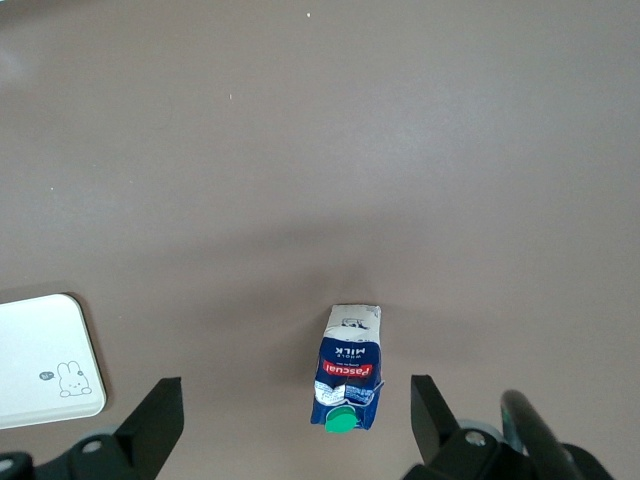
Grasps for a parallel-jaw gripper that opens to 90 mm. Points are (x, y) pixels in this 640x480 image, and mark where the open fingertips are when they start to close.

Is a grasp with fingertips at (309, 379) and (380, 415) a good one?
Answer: Yes

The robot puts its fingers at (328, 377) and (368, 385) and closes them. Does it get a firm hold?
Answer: No

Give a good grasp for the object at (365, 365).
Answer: [[308, 382], [388, 391]]

